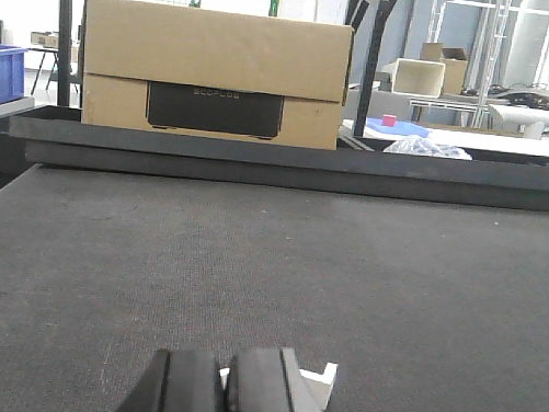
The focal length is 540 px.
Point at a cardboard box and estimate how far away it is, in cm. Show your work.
Position in the image: (196, 71)
Endpoints: (83, 59), (344, 90)
Size in pixels = sqrt((344 - 83)^2 + (90 - 59)^2) = 263 px
True size ≈ 44.9 cm
Depth = focal length * true size / size in pixels = 540 * 44.9 / 263 = 92.2 cm
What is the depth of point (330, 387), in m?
0.371
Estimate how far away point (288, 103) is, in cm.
95.0
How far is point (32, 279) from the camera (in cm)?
52.5
